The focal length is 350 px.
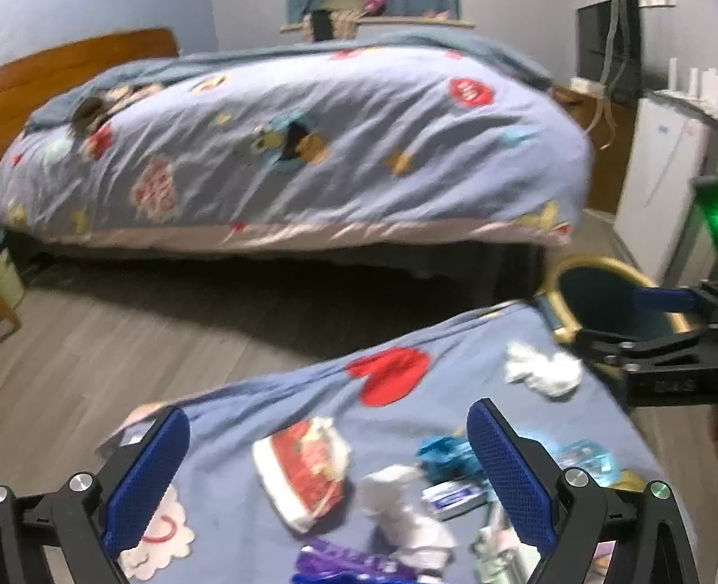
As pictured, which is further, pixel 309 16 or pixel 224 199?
pixel 309 16

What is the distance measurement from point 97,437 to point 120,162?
62.8cm

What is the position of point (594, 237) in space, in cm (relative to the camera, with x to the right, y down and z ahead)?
(88.5, -21.3, 107.7)

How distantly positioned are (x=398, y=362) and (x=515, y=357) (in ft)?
0.446

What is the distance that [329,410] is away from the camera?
31.6 cm

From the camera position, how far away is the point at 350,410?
32.0cm

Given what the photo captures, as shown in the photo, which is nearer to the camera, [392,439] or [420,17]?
[392,439]

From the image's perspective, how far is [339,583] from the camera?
169 millimetres

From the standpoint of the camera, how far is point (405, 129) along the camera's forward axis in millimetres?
495

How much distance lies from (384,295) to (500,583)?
0.683m

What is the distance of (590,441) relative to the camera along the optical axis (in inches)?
10.42

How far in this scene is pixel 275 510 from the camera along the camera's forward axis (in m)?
0.244

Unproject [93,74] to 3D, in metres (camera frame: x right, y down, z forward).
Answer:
(-1.538, -1.355, 1.314)

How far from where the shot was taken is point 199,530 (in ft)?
0.717

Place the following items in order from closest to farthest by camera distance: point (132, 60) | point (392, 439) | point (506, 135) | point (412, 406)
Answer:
point (392, 439), point (412, 406), point (506, 135), point (132, 60)

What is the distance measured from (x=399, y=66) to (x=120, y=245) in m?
0.783

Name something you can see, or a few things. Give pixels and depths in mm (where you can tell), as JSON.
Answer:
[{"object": "purple packet", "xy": [347, 553], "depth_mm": 199}, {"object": "twisted white tissue wad", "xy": [403, 508]}, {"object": "crushed red-and-white wrapper", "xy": [302, 474], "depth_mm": 251}]

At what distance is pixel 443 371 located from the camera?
358 millimetres
